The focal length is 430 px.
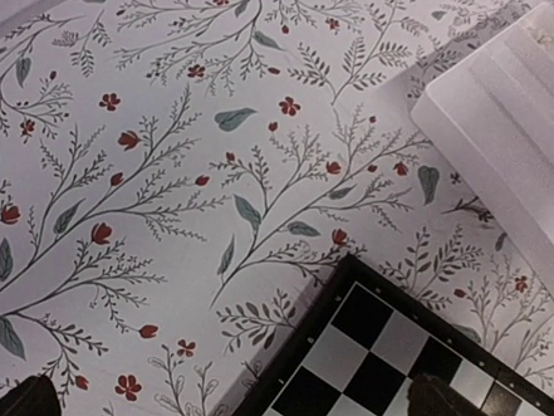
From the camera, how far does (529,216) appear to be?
0.939ft

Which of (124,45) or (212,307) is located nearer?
(212,307)

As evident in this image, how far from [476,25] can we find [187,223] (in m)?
0.37

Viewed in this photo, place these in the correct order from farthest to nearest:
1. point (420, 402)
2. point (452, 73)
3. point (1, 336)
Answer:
point (452, 73) → point (1, 336) → point (420, 402)

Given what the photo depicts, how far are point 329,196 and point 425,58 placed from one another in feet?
0.58

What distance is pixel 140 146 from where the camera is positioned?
301mm

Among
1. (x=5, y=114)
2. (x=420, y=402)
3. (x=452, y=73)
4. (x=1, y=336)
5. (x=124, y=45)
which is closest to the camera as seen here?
(x=420, y=402)

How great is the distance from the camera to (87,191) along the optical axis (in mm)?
283

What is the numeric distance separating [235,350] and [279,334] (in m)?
0.03

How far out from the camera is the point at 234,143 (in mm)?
312

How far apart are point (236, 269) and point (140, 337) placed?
0.254 ft

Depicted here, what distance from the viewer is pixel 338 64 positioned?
0.35 m

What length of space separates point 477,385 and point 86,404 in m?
0.26

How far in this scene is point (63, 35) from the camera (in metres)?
0.33

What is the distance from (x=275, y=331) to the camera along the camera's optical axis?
10.63 inches

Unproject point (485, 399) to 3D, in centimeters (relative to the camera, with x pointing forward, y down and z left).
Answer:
(25.5, 13.2, -14.7)

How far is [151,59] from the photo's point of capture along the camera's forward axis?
329mm

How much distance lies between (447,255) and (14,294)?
12.29 inches

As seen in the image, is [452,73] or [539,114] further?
[452,73]

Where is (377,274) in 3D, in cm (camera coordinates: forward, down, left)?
(27.6, 4.4, -6.7)

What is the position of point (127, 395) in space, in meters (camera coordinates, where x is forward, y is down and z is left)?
(0.242, 0.120, 0.092)

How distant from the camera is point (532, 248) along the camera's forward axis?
0.987 ft
